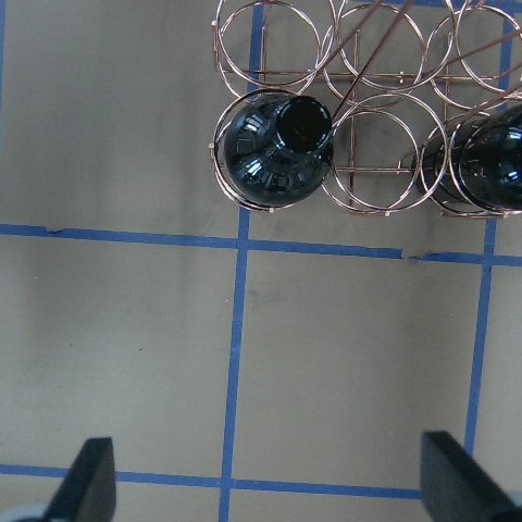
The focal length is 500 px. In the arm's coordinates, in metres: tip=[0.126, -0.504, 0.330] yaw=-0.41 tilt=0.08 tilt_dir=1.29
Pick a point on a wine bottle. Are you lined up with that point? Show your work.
Wine bottle: pixel (278, 140)
Spot straight below the gripper: (244, 317)
Error right in the image ≈ 0.012 m
Error up in the image ≈ 0.113 m
Image right, in the arm's axes = (cos(yaw), sin(yaw)) = (cos(-0.41), sin(-0.41)) = (0.917, -0.399)
Image up, in the arm's axes = (-sin(yaw), cos(yaw)) = (0.399, 0.917)
Move = error right × image right + error up × image up = 0.012 × (0.917, -0.399) + 0.113 × (0.399, 0.917) = (0.056, 0.099) m
New position = tip + move = (0.126, -0.504) + (0.056, 0.099) = (0.182, -0.405) m
Distance to move = √(0.056² + 0.099²) = 0.114 m
Lined up (within 0.02 m)? 0.114 ≥ 0.02, so no
